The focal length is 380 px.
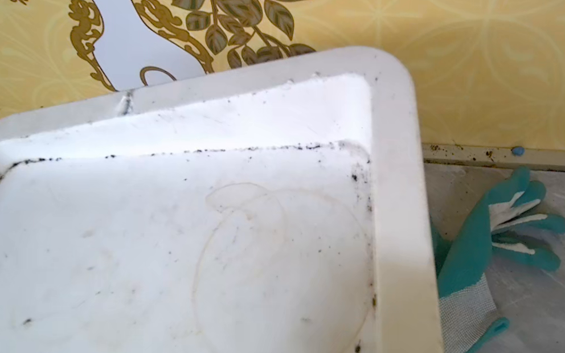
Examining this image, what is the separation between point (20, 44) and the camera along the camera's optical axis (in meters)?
0.47

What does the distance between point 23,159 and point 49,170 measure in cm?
2.4

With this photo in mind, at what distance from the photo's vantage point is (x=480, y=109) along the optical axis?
0.38 m

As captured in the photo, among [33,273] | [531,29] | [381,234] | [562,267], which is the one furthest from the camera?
[562,267]

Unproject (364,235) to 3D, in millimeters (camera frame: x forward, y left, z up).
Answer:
(138, -31, -20)

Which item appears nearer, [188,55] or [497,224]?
[497,224]

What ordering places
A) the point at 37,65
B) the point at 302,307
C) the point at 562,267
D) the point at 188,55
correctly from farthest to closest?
the point at 37,65, the point at 188,55, the point at 562,267, the point at 302,307

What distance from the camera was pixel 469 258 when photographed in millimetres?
327

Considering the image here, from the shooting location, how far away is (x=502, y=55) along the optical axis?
0.33 meters

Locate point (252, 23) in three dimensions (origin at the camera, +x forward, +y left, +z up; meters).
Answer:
(0.373, 0.024, 0.133)

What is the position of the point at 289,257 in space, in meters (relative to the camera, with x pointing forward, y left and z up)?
(0.144, -0.004, -0.028)

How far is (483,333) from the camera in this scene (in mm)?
318

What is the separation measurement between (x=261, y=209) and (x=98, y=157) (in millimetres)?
96

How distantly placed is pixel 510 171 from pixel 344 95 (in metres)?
0.34

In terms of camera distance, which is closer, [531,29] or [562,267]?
[531,29]

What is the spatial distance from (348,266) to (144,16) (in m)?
0.35

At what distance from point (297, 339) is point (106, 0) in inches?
14.65

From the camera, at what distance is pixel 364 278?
0.427ft

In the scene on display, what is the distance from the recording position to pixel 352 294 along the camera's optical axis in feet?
0.42

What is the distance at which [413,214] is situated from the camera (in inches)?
4.34

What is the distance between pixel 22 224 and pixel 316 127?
14.7cm

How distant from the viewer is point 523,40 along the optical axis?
31.2 centimetres
